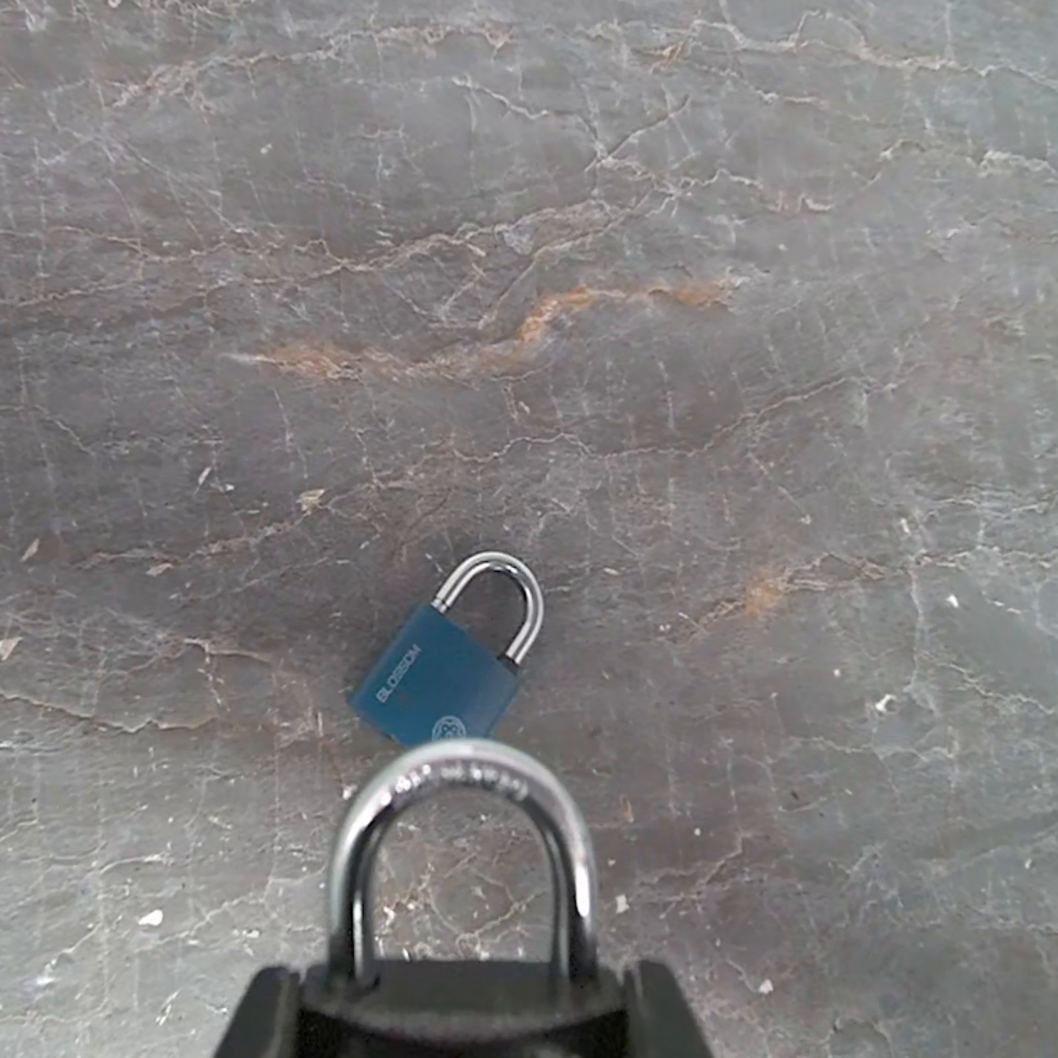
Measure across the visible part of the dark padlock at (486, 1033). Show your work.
Actual span ≈ 2.9 cm
Endpoints: (301, 1035), (625, 1033)
Span in pixels = sqrt((625 - 301)^2 + (1035 - 1033)^2) = 324 px
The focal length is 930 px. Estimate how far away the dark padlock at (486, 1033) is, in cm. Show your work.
Depth = focal length * actual span / span in pixels = 930 * 2.9 / 324 = 8.3 cm
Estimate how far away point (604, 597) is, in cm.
29.5
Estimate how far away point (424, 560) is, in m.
0.28
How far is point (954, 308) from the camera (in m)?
0.36
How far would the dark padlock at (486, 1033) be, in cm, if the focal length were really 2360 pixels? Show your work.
Depth = focal length * actual span / span in pixels = 2360 * 2.9 / 324 = 21.1 cm
